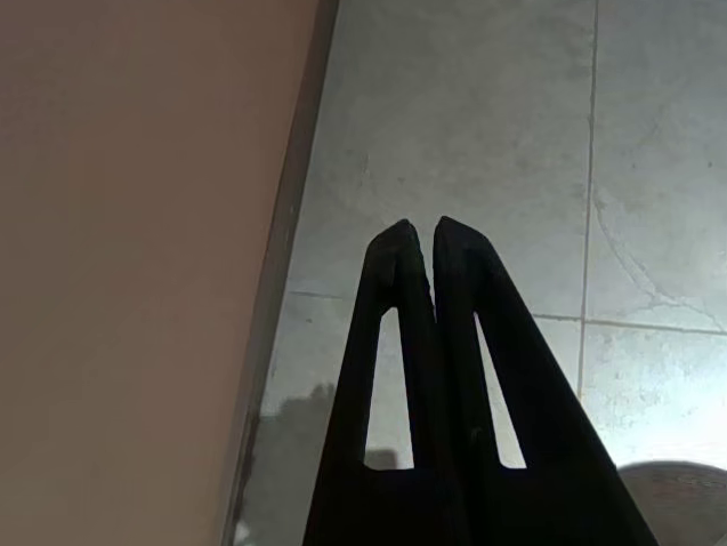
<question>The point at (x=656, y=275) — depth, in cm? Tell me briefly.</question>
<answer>The camera is separated from the point at (x=656, y=275) by 73.3 cm.</answer>
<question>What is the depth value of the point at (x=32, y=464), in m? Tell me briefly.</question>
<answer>The point at (x=32, y=464) lies at roughly 0.393 m from the camera.</answer>
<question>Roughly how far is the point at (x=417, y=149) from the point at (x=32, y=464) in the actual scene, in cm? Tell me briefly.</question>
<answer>As the crow flies, the point at (x=417, y=149) to the point at (x=32, y=464) is 55.0 cm.</answer>
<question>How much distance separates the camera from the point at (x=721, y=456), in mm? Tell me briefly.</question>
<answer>In camera coordinates, the point at (x=721, y=456) has a depth of 658 mm.</answer>
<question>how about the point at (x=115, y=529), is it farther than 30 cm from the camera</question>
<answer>Yes</answer>
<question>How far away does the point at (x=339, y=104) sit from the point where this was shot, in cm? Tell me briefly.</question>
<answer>The point at (x=339, y=104) is at a depth of 86.2 cm.</answer>
